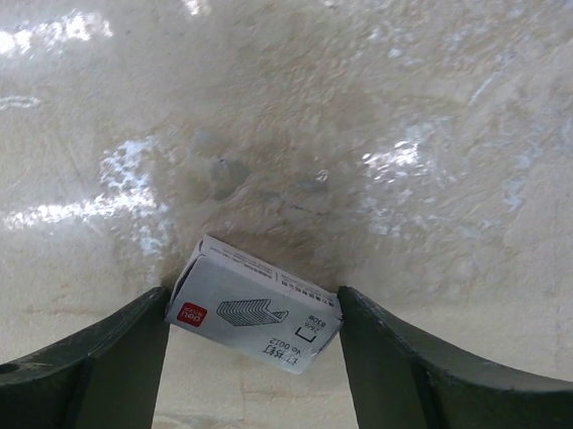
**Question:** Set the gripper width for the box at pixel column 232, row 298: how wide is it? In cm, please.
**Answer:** About 3.2cm, judging by the image.

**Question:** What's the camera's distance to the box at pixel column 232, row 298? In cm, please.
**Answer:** 13.2cm or so.

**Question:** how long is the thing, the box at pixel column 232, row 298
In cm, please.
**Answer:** I'd put the box at pixel column 232, row 298 at 5.7cm.

